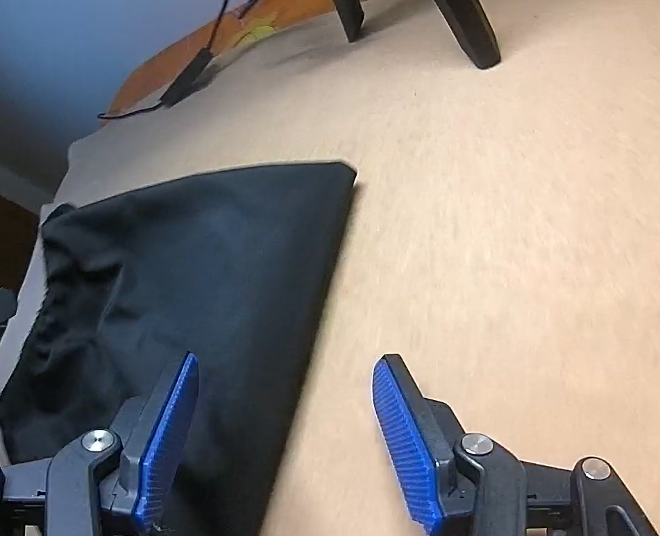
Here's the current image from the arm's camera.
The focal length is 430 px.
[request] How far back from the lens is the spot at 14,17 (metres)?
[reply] approximately 0.369 metres
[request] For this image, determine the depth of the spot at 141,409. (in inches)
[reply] approximately 3.4 inches
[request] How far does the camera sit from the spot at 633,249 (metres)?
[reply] approximately 0.089 metres
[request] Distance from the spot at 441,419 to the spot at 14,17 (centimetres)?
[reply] approximately 62.3 centimetres
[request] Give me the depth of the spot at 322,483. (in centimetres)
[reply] approximately 11.4 centimetres
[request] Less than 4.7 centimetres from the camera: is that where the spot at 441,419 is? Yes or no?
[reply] no
